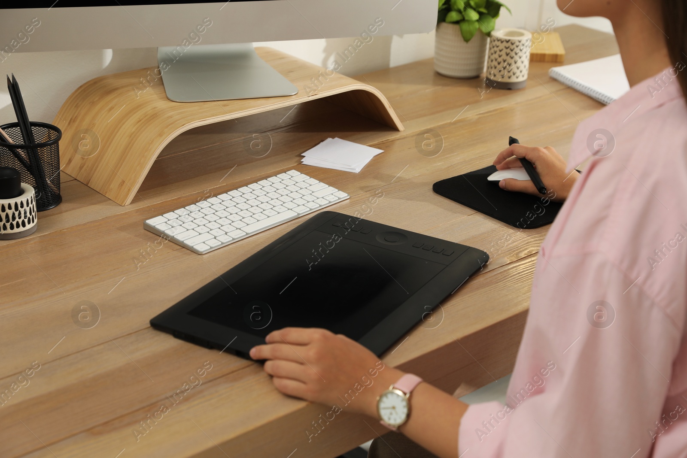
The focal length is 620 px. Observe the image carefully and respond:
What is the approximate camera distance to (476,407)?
61 cm

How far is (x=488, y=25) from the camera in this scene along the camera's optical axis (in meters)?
1.49

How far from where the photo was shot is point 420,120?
51.4 inches

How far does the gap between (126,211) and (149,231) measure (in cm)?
8

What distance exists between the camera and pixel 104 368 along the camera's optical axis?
649 millimetres

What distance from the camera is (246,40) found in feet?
3.48

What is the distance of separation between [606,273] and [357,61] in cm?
121

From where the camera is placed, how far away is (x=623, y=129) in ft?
1.68

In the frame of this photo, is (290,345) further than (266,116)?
No

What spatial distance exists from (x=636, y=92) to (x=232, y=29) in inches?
27.8

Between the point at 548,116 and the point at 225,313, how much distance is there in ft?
2.96

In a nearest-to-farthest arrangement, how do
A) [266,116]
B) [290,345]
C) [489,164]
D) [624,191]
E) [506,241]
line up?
1. [624,191]
2. [290,345]
3. [506,241]
4. [489,164]
5. [266,116]

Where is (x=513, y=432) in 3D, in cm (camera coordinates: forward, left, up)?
(55, -15, -18)

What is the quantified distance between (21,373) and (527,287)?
59 cm

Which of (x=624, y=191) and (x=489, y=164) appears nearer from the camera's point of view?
(x=624, y=191)

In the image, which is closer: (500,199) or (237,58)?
(500,199)

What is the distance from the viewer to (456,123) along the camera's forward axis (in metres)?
1.30

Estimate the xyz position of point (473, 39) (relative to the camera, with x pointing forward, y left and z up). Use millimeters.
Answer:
(1505, -315, 457)

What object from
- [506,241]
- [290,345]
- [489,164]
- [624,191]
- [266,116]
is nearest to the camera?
[624,191]

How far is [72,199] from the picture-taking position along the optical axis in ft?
3.31

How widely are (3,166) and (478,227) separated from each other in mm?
691

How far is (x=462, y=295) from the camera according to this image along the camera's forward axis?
77 cm

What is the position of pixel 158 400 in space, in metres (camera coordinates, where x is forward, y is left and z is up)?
(0.60, 0.18, -0.17)
